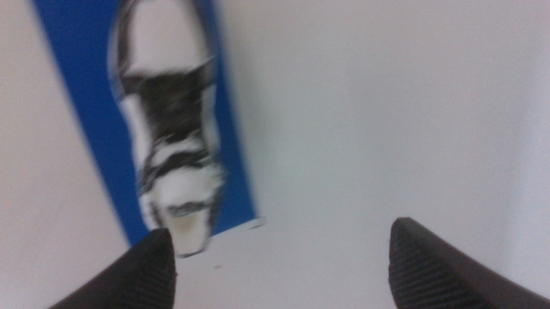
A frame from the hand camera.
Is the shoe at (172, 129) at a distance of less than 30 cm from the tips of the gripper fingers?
yes
